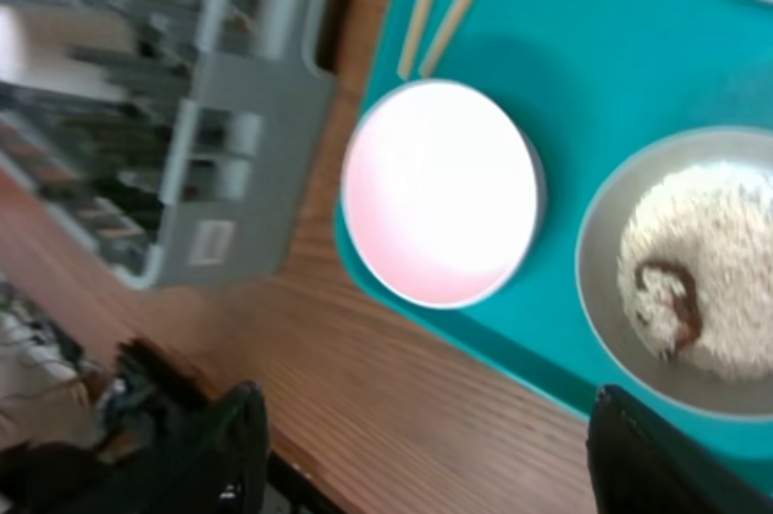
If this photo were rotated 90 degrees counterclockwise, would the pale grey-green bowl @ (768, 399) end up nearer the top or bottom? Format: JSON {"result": "top"}
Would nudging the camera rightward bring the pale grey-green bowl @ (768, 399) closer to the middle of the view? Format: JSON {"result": "yes"}
